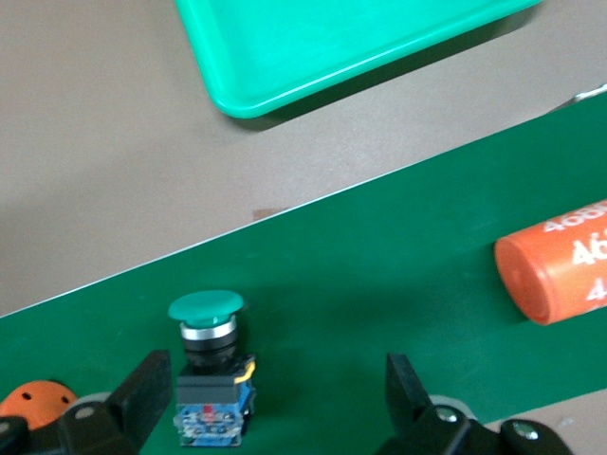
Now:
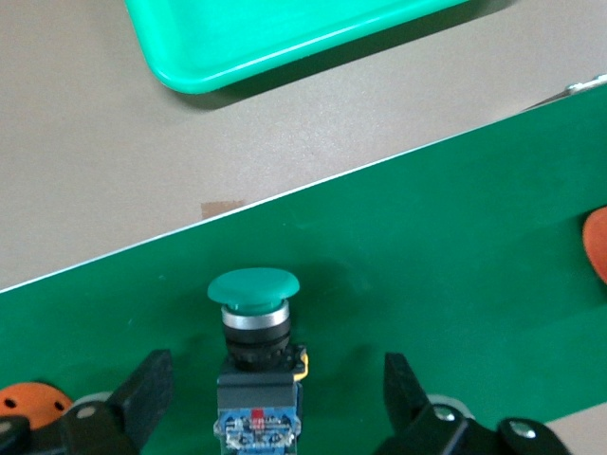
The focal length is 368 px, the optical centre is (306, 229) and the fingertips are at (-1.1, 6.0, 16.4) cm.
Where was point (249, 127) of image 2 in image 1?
[293, 144]
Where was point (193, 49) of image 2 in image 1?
[245, 82]
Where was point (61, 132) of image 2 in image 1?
[139, 154]
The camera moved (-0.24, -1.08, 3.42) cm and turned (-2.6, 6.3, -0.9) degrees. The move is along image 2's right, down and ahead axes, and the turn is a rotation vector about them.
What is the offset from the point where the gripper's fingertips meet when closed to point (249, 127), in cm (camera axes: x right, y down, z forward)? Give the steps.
Match in image 1: (293, 144)
Lens distortion: small
Without the rotation = (293, 144) rotated by (2.6, -6.3, 0.9) degrees = (253, 125)
Parallax in x = 253 - 249 = 4 px, too small to triangulate
Estimated depth ~ 24.0 cm
Right of the camera = (x - centre x) * depth / focal length = (249 - 306) * 24.0 / 368 = -3.7 cm
Down from the camera = (y - centre y) * depth / focal length = (127 - 229) * 24.0 / 368 = -6.7 cm
Offset = (right, down, depth) - fingertips = (-3.7, -6.7, 24.0) - (-1.1, 6.0, 16.4) = (-2.6, -12.7, 7.6) cm
Between the fingers? no
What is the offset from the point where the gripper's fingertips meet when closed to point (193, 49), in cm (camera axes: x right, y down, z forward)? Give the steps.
Match in image 1: (245, 82)
Lens distortion: small, but there's too little parallax to triangulate reliably
Estimated depth ~ 23.5 cm
Right of the camera = (x - centre x) * depth / focal length = (193 - 306) * 23.5 / 368 = -7.2 cm
Down from the camera = (y - centre y) * depth / focal length = (49 - 229) * 23.5 / 368 = -11.5 cm
Offset = (right, down, depth) - fingertips = (-7.2, -11.5, 23.5) - (-1.1, 6.0, 16.4) = (-6.1, -17.5, 7.1) cm
Between the fingers? no
